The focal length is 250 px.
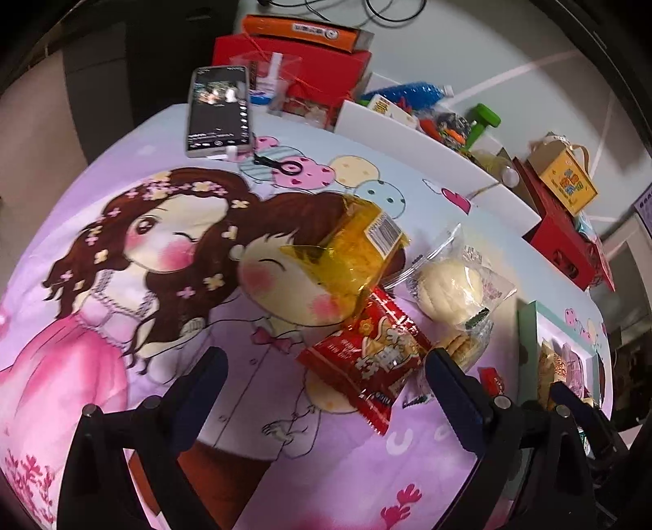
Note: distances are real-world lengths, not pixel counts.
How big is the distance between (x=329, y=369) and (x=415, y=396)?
81mm

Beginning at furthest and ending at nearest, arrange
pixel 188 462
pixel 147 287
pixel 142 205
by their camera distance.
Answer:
pixel 142 205
pixel 147 287
pixel 188 462

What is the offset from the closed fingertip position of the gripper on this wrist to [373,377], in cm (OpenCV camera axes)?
(2.9, 2.1, 0.5)

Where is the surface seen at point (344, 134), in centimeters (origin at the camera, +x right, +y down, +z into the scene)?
(3.0, -22.6, 33.9)

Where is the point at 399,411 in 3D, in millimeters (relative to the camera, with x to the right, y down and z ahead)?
(53, 94, 157)

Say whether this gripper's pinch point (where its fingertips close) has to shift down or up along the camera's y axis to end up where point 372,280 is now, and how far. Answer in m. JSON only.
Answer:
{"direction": "up", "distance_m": 0.035}

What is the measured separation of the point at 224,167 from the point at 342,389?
0.732 ft

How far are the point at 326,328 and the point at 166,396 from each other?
0.117 meters

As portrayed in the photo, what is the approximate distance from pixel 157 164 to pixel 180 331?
177mm

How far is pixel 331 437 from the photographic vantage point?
0.139m

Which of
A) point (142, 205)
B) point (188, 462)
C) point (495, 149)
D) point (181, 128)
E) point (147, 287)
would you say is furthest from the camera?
point (495, 149)

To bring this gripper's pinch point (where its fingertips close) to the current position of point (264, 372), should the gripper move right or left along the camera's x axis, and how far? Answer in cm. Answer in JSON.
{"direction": "left", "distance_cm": 3.8}

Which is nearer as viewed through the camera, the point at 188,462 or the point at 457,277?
the point at 188,462

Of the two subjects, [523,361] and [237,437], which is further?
[523,361]

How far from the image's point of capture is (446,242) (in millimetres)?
251

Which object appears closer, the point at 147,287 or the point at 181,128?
the point at 147,287

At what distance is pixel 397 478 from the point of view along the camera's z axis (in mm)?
133

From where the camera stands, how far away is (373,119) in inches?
12.06

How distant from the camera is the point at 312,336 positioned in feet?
0.541

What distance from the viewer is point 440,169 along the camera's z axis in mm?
333

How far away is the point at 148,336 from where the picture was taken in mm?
135

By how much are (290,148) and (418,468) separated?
0.335 m

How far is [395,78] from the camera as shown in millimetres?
454

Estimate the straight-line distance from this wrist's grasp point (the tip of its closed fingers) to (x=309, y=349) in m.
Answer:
0.009

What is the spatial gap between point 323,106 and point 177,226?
39.4 cm

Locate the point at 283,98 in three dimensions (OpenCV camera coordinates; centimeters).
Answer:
(-7.7, -34.3, 37.7)

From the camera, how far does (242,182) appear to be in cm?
21.3
